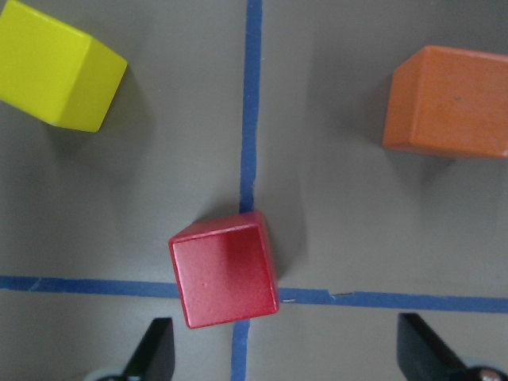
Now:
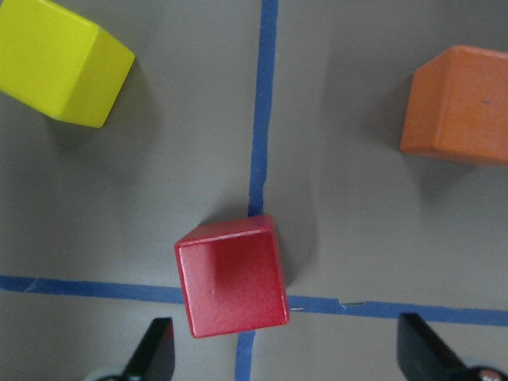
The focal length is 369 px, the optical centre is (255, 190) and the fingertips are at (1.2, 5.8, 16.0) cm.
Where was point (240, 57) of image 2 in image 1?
[228, 61]
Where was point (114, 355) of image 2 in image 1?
[116, 350]
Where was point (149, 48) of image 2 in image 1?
[140, 54]
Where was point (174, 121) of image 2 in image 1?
[166, 124]
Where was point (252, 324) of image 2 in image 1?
[244, 314]
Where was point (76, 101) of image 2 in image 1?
[72, 107]
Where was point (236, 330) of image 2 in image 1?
[229, 320]
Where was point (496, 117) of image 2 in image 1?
[467, 112]
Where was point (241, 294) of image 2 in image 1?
[232, 286]
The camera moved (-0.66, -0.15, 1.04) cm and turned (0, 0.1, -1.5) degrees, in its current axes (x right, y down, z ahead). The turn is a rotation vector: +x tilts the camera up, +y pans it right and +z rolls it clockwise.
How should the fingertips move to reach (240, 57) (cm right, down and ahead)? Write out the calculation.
Match in image 1: (228, 61)
Lens distortion: small
Corrected for the turn = (228, 61) rotated by (0, -0.1, 1.5) degrees = (231, 60)
Parallax in x = 231 - 240 = -9 px, too small to triangulate
Depth: about 21.9 cm
Right of the camera = (x - centre x) * depth / focal length = (240 - 255) * 21.9 / 369 = -0.9 cm
Down from the camera = (y - centre y) * depth / focal length = (57 - 190) * 21.9 / 369 = -7.9 cm
From the fingertips = (right, down, depth) - fingertips = (-0.9, -7.9, 21.9) - (1.2, 5.8, 16.0) = (-2.1, -13.7, 5.9) cm
Between the fingers? no
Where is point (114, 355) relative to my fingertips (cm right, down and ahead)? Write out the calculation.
Match in image 1: (116, 350)
Lens distortion: small
Corrected for the turn = (116, 350) rotated by (0, -0.1, 1.5) degrees = (111, 346)
Parallax in y = 346 - 355 = -9 px, too small to triangulate
Depth: about 23.5 cm
Right of the camera = (x - centre x) * depth / focal length = (114 - 255) * 23.5 / 369 = -9.0 cm
Down from the camera = (y - centre y) * depth / focal length = (355 - 190) * 23.5 / 369 = 10.5 cm
From the fingertips = (right, down, depth) - fingertips = (-9.0, 10.5, 23.5) - (1.2, 5.8, 16.0) = (-10.2, 4.7, 7.5) cm
Between the fingers? no
